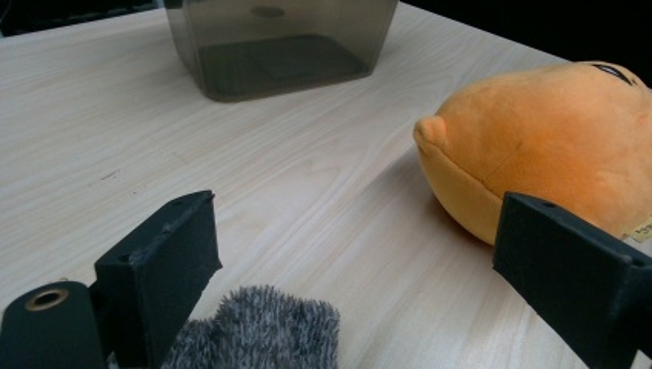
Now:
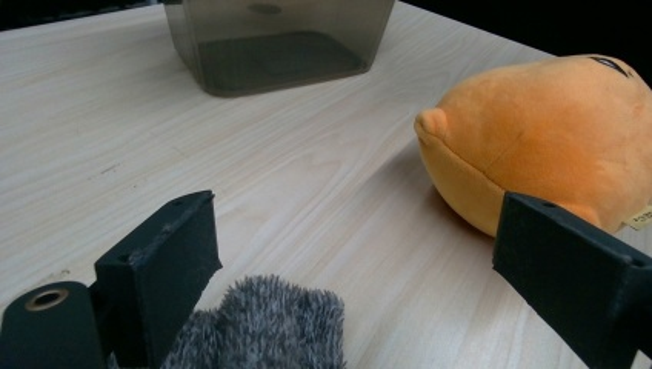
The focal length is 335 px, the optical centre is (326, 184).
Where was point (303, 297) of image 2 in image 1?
[298, 308]
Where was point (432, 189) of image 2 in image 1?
[432, 197]
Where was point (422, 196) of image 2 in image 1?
[421, 203]
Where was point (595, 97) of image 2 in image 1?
[597, 107]
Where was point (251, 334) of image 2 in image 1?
[243, 346]
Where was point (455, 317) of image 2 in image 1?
[453, 328]
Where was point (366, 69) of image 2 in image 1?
[369, 73]
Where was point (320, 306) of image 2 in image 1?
[315, 317]
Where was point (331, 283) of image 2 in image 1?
[327, 293]
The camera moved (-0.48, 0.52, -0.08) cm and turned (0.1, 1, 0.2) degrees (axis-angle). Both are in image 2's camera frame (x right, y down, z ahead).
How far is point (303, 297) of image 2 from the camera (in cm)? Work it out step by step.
In image 1: (298, 308)
Lens distortion: small
Without the rotation = (298, 308) rotated by (-0.1, -1, -0.2) degrees = (293, 309)
Disparity in y = 309 - 297 = 12 px
Pixels from centre = 309 - 184 = 125 px
Depth = (focal length · move down - pixels from centre · move ahead) / disparity = (335 · 0.52 - 125 · (-0.08)) / 12 = (174.2 - (-10)) / 12 = 184.2 / 12 = 15.3 cm
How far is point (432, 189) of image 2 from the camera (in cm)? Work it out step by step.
In image 1: (432, 197)
Lens distortion: small
Without the rotation = (432, 197) rotated by (-0.1, -1, -0.2) degrees = (426, 197)
Disparity in y = 197 - 189 = 8 px, too small to triangulate
Depth by eye ≈ 25.5 cm
